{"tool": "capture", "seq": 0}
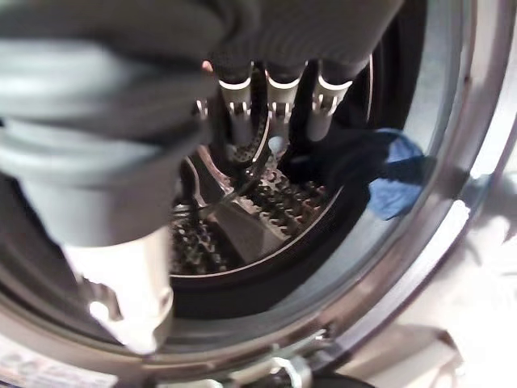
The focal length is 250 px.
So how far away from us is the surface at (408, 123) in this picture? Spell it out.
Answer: Nine inches.
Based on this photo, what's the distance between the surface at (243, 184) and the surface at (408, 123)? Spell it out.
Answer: Seventeen inches.
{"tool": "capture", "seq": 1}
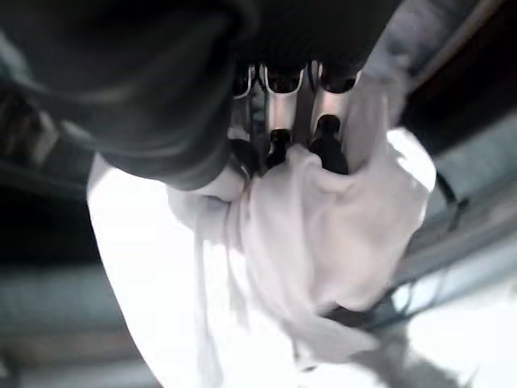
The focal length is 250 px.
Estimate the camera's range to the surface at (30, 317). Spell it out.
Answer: Four inches.
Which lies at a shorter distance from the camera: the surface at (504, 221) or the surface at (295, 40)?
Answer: The surface at (295, 40).
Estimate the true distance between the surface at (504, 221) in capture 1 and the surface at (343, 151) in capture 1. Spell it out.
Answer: Three inches.
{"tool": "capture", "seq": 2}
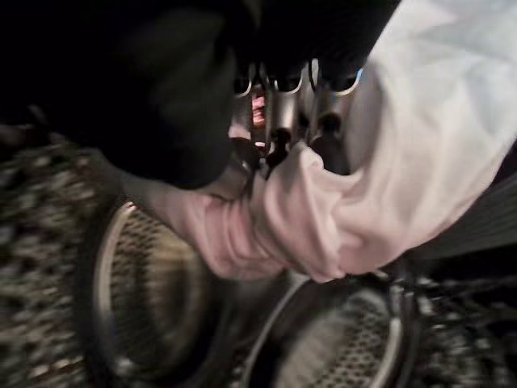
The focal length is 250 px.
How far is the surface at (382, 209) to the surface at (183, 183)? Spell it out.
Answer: Three inches.
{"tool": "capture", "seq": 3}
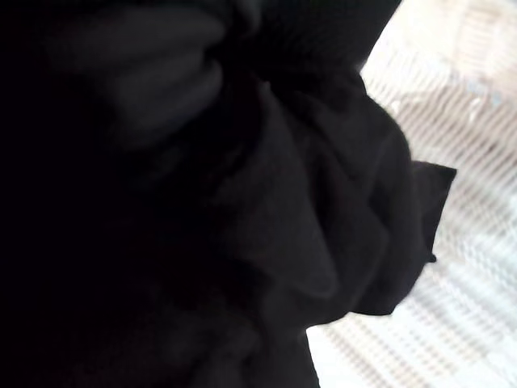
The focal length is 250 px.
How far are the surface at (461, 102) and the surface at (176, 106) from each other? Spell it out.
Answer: Eight inches.
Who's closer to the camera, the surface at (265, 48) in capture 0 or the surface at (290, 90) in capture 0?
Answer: The surface at (265, 48) in capture 0.
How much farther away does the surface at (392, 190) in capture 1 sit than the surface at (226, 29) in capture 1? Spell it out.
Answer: Two inches.
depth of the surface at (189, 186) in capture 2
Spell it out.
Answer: Four inches.
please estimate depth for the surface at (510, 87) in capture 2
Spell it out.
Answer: Four inches.
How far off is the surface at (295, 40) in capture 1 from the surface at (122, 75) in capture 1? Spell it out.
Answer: Two inches.
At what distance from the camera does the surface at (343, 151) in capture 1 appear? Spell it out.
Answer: Four inches.
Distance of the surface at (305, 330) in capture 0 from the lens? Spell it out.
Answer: Ten inches.
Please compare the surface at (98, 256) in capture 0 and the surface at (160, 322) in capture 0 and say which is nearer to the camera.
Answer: The surface at (98, 256) in capture 0.
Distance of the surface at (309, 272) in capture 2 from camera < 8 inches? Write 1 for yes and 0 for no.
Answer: 1
